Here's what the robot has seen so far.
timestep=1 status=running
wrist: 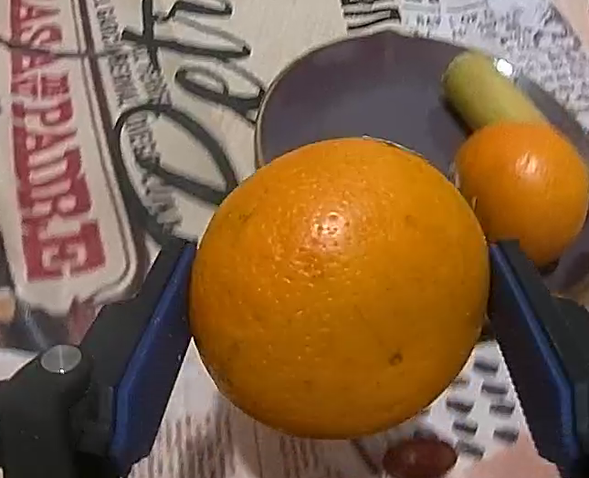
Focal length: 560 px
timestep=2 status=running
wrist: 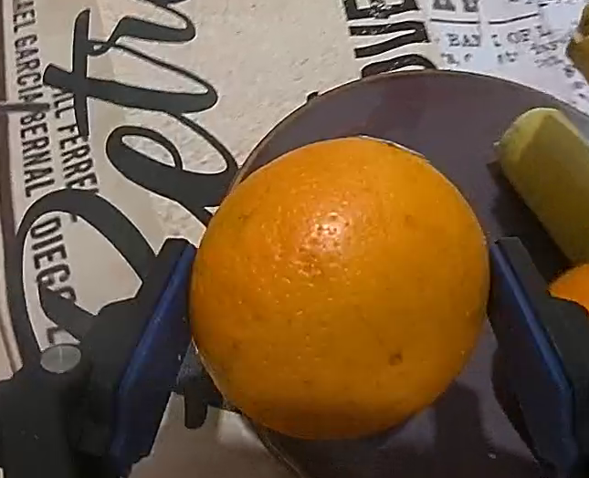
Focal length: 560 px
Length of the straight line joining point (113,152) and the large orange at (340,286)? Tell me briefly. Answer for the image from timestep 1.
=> Somewhere around 0.217 meters.
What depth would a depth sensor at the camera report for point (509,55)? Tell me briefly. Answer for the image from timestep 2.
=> About 0.272 meters from the camera.
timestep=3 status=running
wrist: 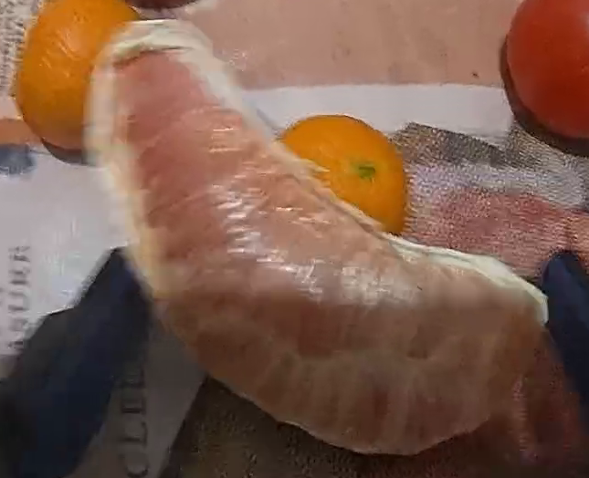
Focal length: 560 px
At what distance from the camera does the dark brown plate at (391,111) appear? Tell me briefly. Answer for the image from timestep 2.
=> Looks like 0.220 meters.
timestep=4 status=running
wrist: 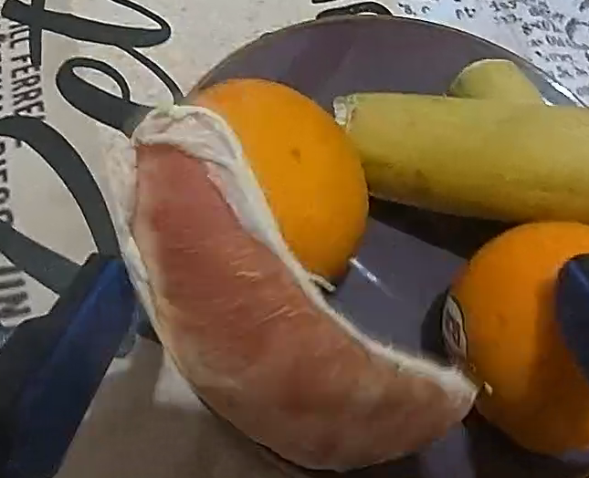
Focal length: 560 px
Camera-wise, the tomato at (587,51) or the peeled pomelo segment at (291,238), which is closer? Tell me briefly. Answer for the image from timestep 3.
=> The peeled pomelo segment is in front.
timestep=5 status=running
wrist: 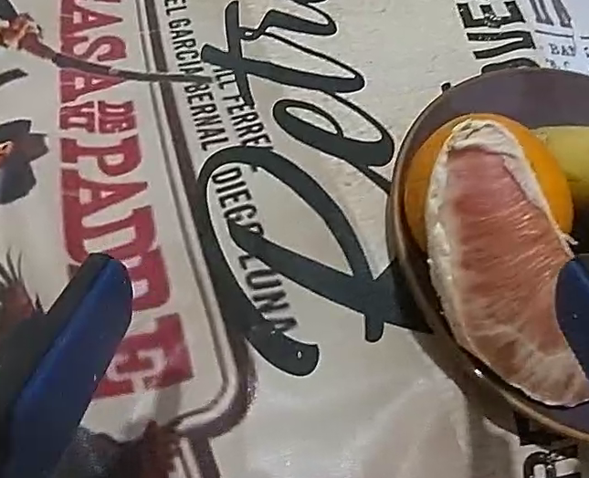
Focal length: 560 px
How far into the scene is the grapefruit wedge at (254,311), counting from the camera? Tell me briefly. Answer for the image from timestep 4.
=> I'd estimate 0.121 meters.
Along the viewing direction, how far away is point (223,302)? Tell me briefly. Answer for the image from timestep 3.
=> Estimated at 0.094 meters.
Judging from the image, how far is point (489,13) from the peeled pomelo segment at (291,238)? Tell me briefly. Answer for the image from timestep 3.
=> Roughly 0.111 meters.
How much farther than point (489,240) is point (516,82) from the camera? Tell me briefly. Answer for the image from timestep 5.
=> 0.103 meters, approximately.
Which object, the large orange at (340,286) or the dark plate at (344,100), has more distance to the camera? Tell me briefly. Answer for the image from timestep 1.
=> The dark plate, by depth.
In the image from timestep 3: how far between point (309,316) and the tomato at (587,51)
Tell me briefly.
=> Best guess: 0.097 meters.
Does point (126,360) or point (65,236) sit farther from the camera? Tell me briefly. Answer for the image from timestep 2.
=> Point (65,236).
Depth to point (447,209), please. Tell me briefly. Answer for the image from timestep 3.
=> I'd estimate 0.136 meters.
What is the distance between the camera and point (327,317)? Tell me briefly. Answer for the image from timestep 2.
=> About 0.092 meters.
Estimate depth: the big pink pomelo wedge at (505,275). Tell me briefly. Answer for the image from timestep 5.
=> About 0.153 meters from the camera.
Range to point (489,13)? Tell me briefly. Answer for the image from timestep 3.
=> That's 0.156 meters.
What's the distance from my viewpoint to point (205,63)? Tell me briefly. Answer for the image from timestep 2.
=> Looks like 0.262 meters.
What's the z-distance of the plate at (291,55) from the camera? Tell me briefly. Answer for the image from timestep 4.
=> The plate at (291,55) sits about 0.208 meters away.
